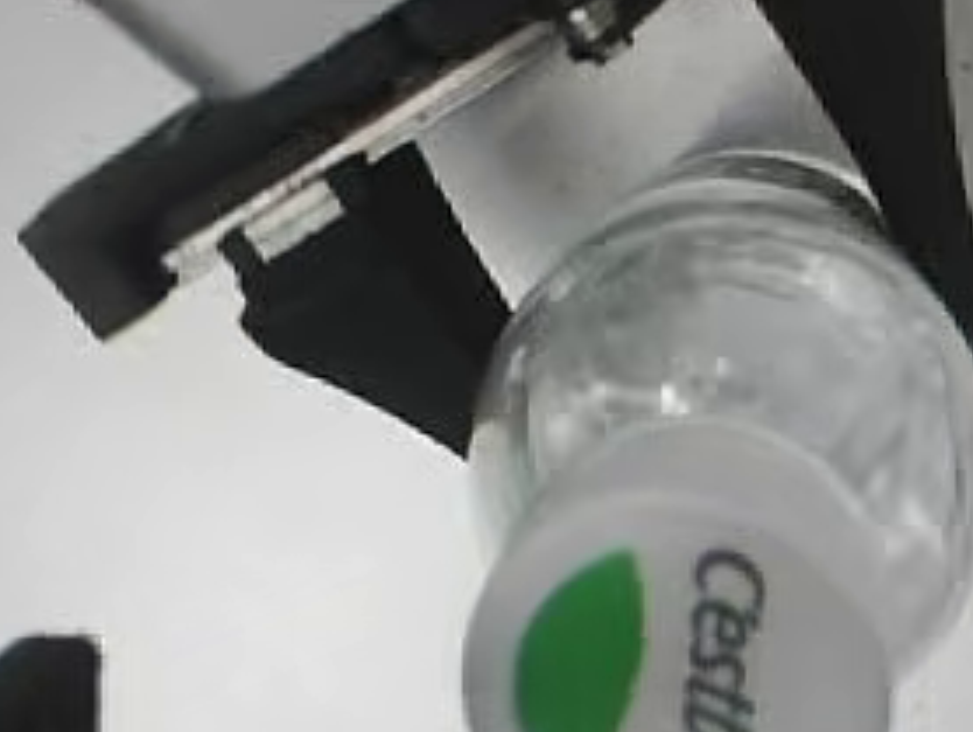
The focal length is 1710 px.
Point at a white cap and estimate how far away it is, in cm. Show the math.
Position in the image: (680, 688)
Opposite edges: (472, 719), (863, 611)
Apparent size = √((863 - 472)² + (719 - 611)²) = 406 px
True size ≈ 2.9 cm
Depth = focal length × true size / apparent size = 1710 × 2.9 / 406 = 12.2 cm
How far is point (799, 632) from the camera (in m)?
0.116
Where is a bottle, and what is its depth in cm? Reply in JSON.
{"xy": [733, 453], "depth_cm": 12.7}
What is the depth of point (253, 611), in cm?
32.1
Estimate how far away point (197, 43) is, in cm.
14.3
